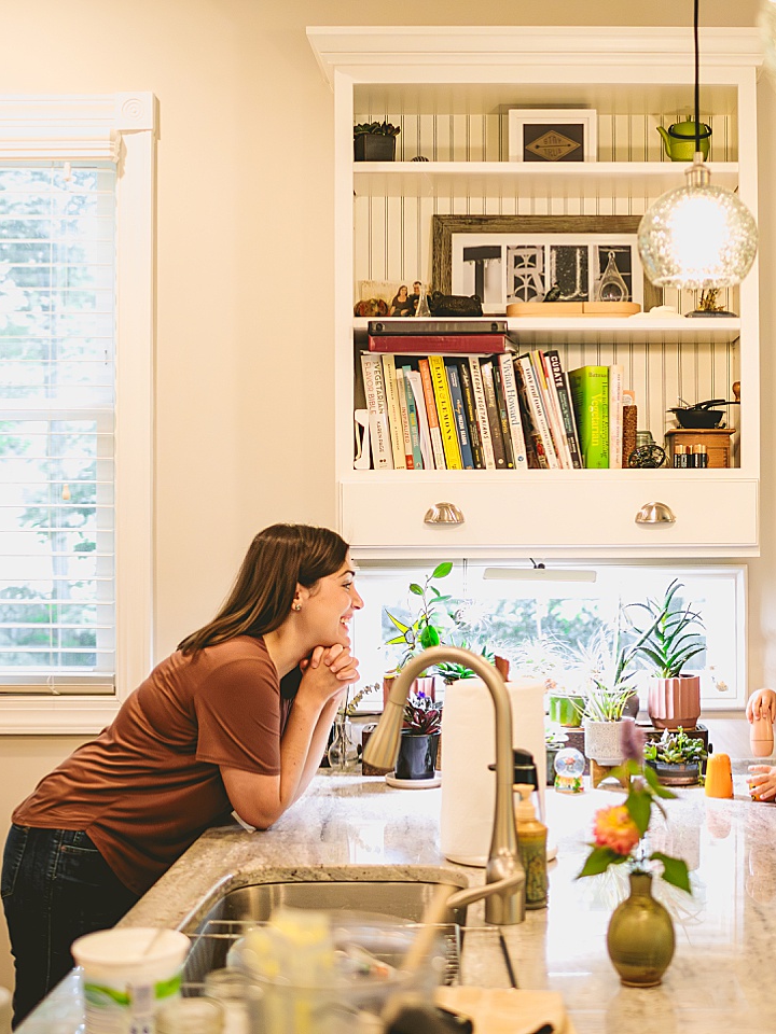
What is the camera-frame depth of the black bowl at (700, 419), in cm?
289.8
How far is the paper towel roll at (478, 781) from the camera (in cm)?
192.5
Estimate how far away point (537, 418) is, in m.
2.844
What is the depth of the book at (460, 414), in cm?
283.6
